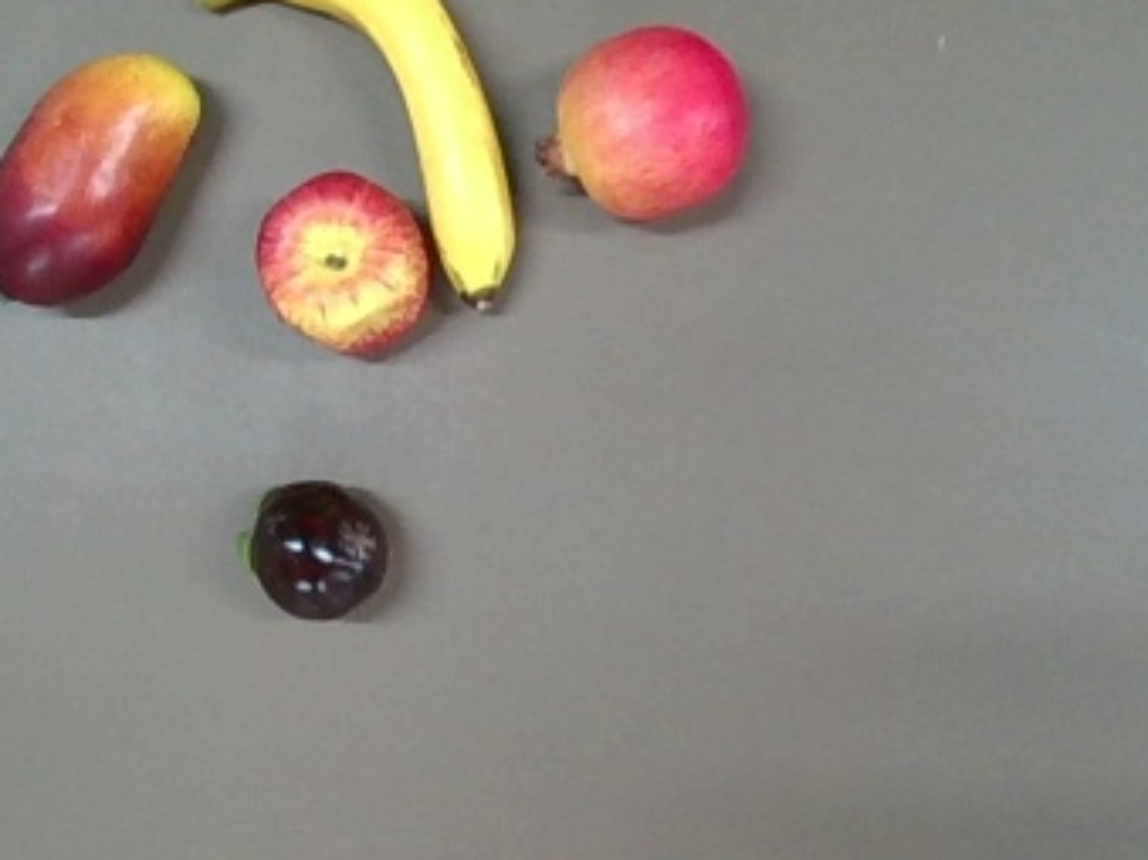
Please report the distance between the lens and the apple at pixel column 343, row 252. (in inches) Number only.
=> 21.0
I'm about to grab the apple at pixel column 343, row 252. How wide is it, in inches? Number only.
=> 2.8
